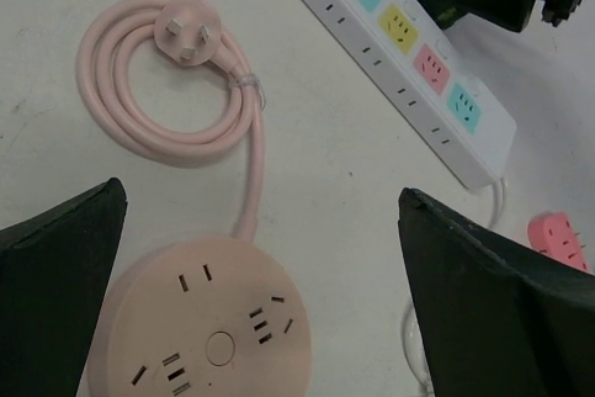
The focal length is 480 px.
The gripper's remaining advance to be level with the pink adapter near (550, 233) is 0.13 m.
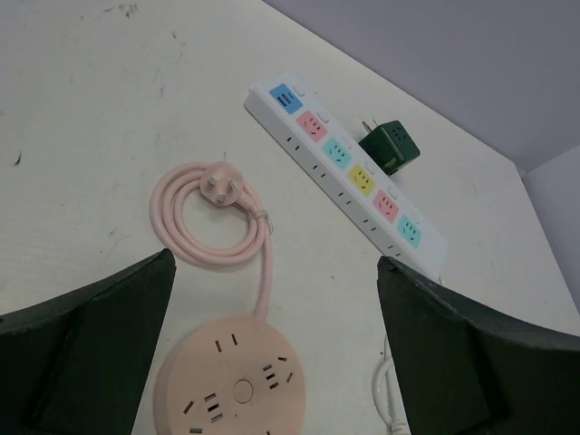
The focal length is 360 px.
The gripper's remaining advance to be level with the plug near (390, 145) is 0.27 m.
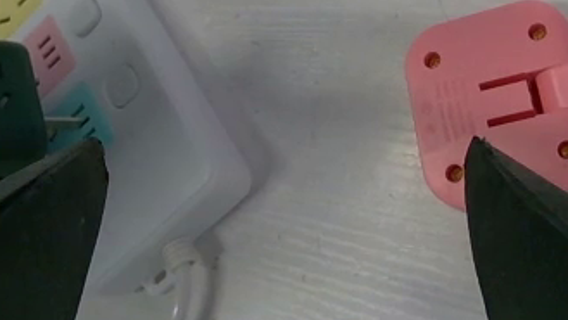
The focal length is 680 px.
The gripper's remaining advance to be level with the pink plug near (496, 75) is 0.06 m.
